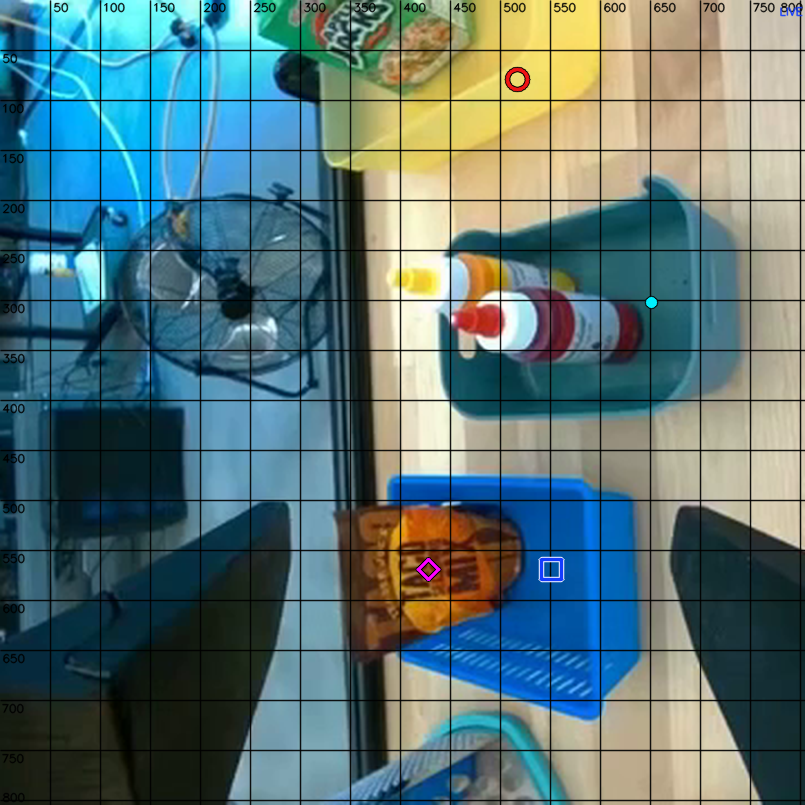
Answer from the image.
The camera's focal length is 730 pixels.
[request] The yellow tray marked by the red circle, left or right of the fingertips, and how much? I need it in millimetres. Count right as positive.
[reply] 45
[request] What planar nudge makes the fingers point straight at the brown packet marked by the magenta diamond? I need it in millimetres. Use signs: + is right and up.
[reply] (-2, -167)
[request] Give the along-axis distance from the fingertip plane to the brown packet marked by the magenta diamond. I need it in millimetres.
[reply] 255
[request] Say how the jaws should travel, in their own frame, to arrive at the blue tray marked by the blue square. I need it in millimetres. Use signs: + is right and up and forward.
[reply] (71, -178, 272)
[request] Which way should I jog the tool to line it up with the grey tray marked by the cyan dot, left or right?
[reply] right
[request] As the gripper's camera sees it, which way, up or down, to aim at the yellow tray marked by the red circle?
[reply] up
